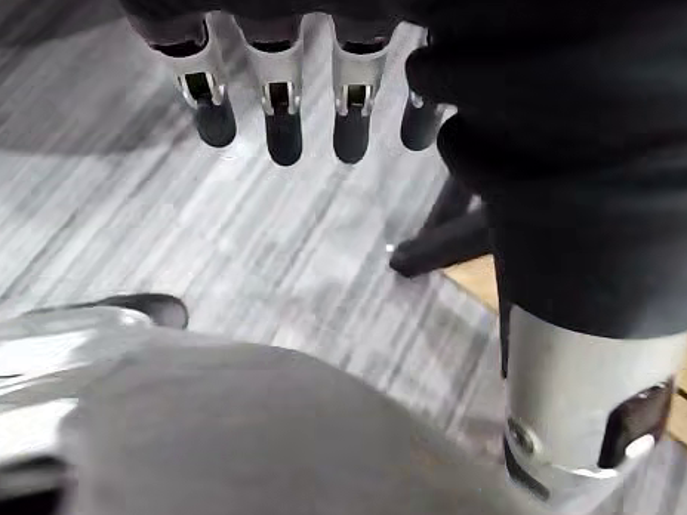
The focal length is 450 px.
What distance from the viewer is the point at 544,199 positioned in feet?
0.252

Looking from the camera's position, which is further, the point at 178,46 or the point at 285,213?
the point at 285,213

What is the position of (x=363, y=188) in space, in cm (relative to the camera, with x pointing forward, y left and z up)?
(78.5, -3.4, 12.0)

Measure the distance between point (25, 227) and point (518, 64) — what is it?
27.92 inches

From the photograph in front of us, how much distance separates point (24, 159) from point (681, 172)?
2.494 feet

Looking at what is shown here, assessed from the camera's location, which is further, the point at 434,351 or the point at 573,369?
the point at 434,351

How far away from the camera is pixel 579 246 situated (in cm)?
8.4

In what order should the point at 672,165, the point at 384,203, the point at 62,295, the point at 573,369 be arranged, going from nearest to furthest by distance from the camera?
the point at 672,165 → the point at 573,369 → the point at 62,295 → the point at 384,203

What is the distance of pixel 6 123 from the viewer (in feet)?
2.062

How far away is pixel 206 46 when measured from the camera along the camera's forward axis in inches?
4.89

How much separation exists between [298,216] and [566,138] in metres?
0.674

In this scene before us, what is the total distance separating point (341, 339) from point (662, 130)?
646 millimetres

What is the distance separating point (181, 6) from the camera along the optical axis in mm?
82

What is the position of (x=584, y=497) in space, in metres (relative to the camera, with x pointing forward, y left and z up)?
(0.136, -0.072, -0.072)

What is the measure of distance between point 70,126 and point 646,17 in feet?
2.507

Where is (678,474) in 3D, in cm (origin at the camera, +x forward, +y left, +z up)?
(80.0, -58.8, -38.1)

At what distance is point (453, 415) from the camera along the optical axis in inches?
28.55

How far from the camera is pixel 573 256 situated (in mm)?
86

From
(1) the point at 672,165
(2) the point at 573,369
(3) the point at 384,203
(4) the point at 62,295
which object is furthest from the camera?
(3) the point at 384,203

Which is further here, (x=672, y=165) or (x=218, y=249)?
(x=218, y=249)

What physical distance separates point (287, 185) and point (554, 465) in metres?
0.652

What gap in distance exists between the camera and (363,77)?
0.151 m

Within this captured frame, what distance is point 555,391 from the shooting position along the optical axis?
0.112m
